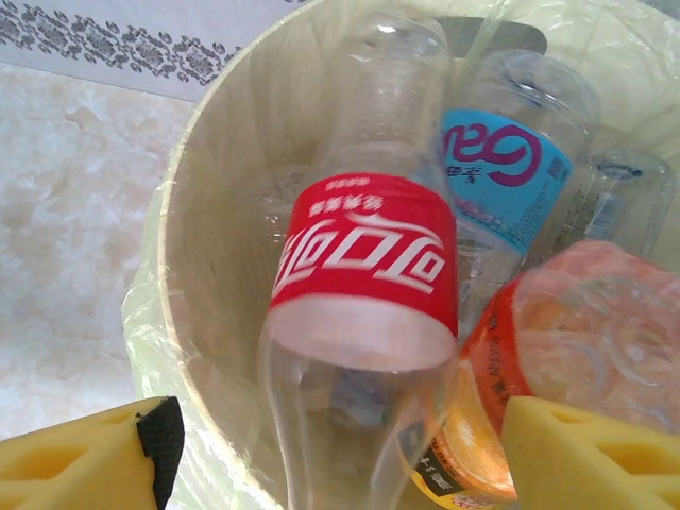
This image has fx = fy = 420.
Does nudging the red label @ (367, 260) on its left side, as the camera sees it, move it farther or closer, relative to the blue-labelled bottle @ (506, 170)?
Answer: closer
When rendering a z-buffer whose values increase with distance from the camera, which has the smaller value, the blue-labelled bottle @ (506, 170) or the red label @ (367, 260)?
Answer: the red label
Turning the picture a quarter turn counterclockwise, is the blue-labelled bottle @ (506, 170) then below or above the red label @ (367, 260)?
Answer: above
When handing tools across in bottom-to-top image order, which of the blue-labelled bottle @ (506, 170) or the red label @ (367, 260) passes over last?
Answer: the blue-labelled bottle
